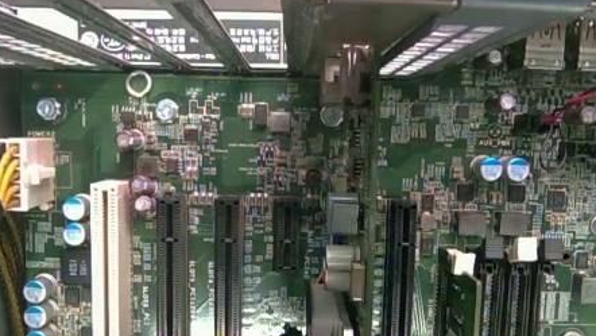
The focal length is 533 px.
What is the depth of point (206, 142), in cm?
18.9
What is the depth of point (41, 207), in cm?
18.6
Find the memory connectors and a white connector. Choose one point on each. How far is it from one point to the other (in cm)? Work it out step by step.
Memory connectors: at (502, 320), depth ≈ 19.4 cm
White connector: at (107, 299), depth ≈ 18.3 cm
Offset in the image plane ≈ 14.1 cm
Depth offset = 19.4 − 18.3 = 1.1 cm
Total distance = √(offset in the image plane² + depth offset²) = √(14.1² + 1.1²) = 14.1 cm
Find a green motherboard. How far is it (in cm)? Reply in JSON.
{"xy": [213, 143], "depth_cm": 19.0}
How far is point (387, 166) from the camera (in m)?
0.192
